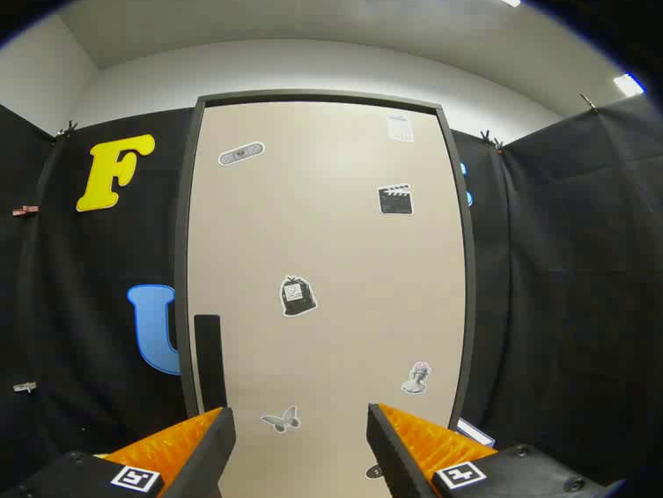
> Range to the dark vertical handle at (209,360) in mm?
294 mm
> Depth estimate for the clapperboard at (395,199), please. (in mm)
356 mm
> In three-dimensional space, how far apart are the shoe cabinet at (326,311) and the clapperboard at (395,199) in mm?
180 mm
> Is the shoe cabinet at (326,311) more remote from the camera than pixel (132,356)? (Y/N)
N
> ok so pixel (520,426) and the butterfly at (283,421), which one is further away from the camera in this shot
pixel (520,426)
